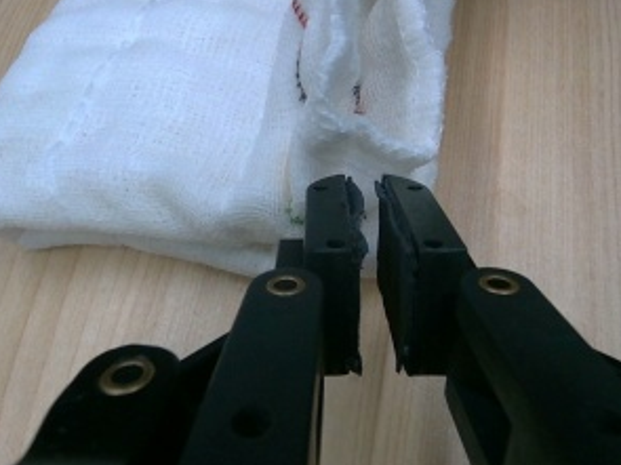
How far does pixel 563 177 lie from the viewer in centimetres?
13.5

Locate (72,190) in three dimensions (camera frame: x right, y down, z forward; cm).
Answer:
(-6.0, -1.1, 11.7)

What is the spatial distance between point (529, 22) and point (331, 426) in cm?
15.2

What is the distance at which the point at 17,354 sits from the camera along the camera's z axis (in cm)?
13.7

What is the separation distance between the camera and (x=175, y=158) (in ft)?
0.388

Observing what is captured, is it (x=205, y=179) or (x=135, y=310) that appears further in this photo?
(x=135, y=310)

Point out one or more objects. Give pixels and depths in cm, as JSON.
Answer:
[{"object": "cloth", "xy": [148, 123], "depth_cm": 12.2}]

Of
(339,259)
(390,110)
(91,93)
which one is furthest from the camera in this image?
(91,93)

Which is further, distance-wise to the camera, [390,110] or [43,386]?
[43,386]

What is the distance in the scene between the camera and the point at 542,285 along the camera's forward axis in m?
0.124

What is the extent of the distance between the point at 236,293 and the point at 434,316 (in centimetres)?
7.1

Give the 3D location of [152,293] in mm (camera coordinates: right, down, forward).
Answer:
(-47, 18, 138)

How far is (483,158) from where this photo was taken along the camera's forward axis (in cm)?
14.1

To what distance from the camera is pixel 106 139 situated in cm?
12.0

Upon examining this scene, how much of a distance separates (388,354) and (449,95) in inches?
3.47

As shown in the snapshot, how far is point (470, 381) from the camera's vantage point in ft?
0.237

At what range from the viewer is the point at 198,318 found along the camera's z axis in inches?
5.25
